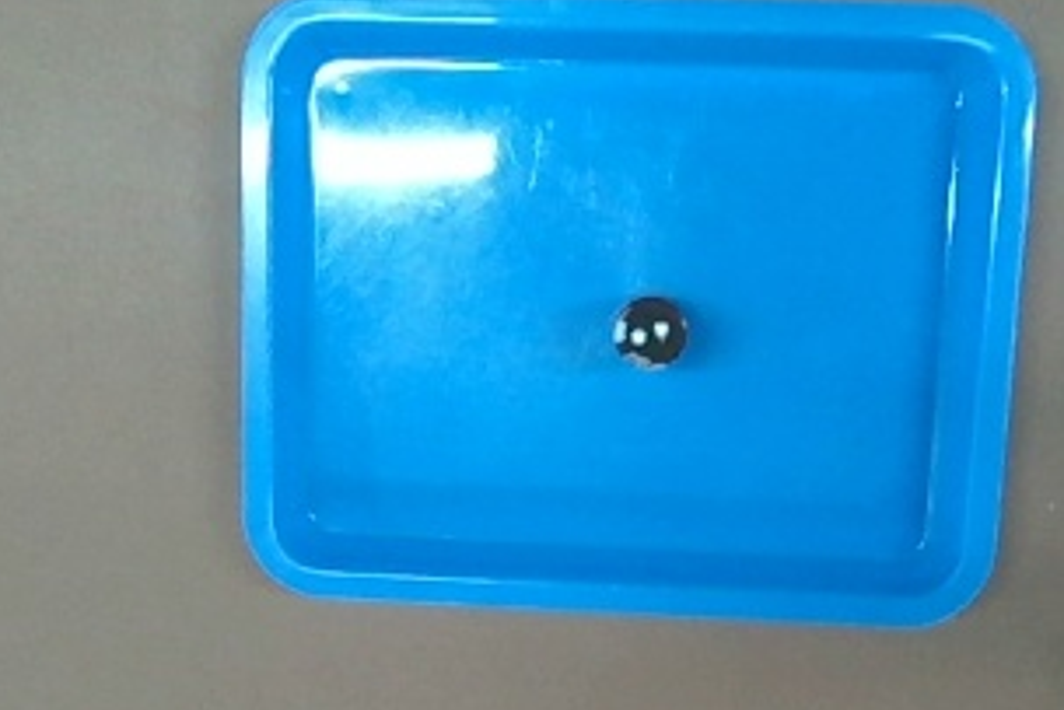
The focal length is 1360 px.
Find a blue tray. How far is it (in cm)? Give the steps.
Pixel: (481, 169)
Edge pixels: (247, 291), (1016, 318)
Size in pixels = √((1016 - 247)² + (318 - 291)²) = 769 px
Physical size ≈ 33.3 cm
Depth = focal length · physical size / size in pixels = 1360 · 33.3 / 769 = 58.9 cm
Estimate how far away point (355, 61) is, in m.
0.60
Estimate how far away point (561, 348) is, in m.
0.62
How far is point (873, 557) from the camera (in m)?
0.62
